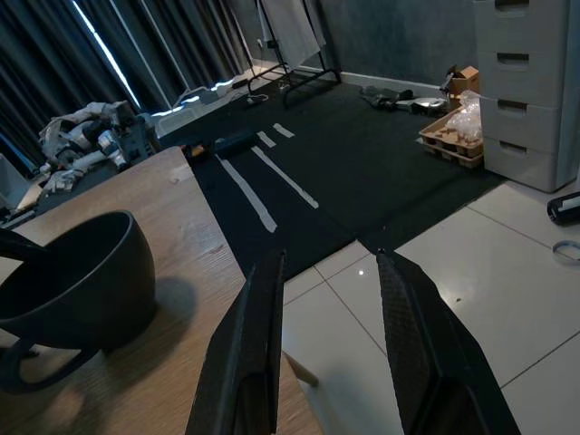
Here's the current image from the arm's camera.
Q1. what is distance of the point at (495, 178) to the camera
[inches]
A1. 48.6 in or so.

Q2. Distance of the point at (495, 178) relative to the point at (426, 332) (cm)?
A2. Around 134.8 cm.

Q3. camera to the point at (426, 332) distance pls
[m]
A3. It's about 0.071 m away.

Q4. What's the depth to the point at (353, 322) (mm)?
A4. Approximately 994 mm.

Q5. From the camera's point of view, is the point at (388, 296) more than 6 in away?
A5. No.

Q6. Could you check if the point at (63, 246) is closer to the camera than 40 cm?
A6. Yes.

